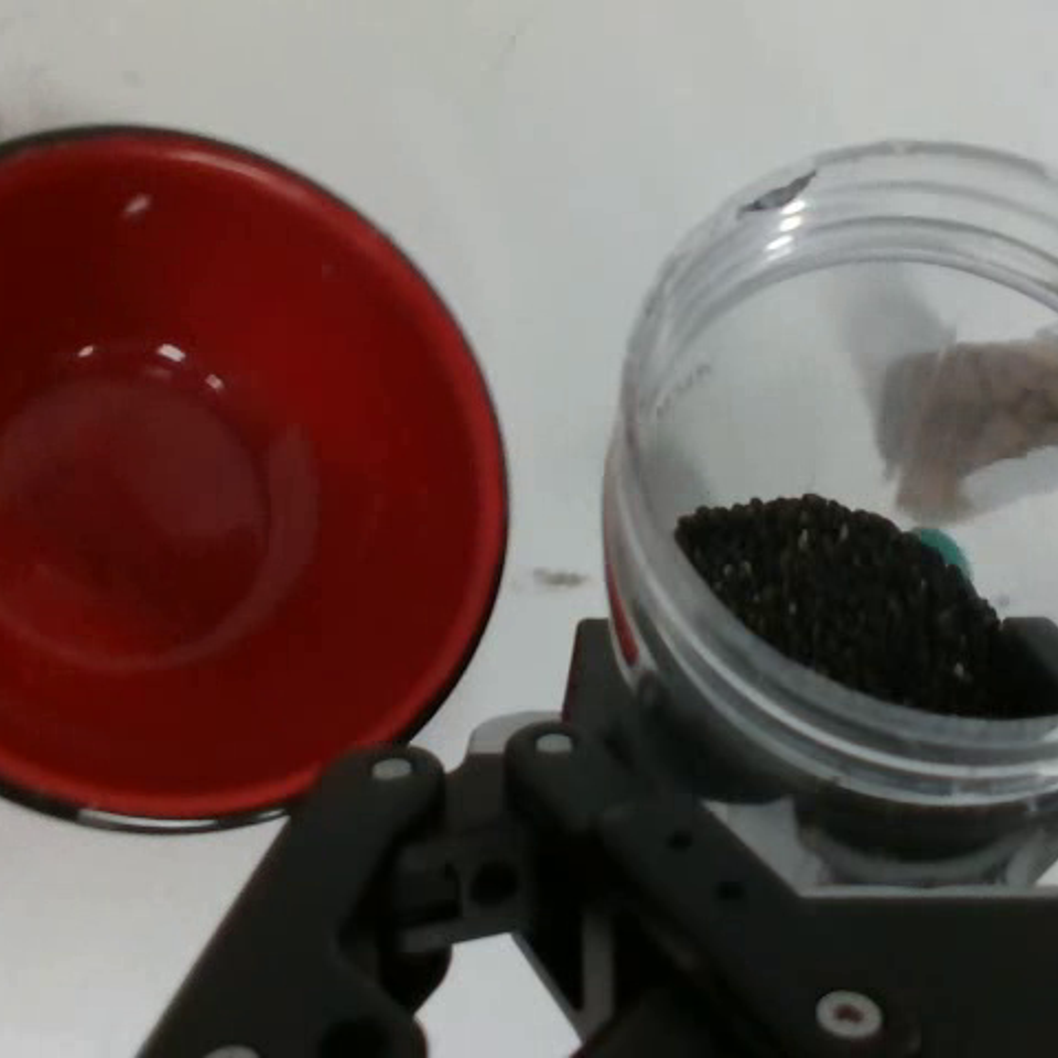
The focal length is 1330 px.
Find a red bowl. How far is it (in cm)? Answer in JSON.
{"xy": [203, 468], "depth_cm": 35.0}
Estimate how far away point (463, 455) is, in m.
0.338
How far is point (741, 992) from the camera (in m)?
0.096
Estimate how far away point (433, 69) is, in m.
0.419
